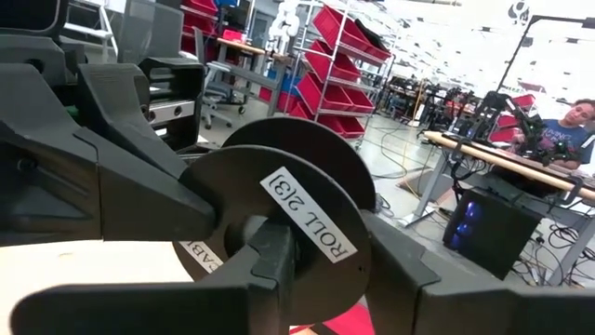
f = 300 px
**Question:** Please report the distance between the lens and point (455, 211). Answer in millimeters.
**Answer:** Somewhere near 2306 mm.

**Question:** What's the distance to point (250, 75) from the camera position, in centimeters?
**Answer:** Roughly 344.6 cm from the viewpoint.

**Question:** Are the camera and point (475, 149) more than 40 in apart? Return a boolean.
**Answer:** True

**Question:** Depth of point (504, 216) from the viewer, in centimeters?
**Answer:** Looks like 202.3 cm.

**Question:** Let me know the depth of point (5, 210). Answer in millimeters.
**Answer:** It's roughly 84 mm from the lens.

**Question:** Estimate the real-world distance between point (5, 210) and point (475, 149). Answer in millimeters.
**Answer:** About 2355 mm, straight-line.

